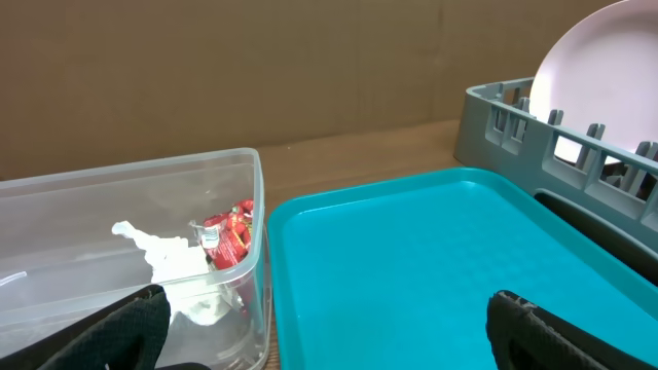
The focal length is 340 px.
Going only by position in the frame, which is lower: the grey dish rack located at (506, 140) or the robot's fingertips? the robot's fingertips
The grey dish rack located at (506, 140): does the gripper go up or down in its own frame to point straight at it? down
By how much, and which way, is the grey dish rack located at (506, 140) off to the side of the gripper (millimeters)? 220 mm right
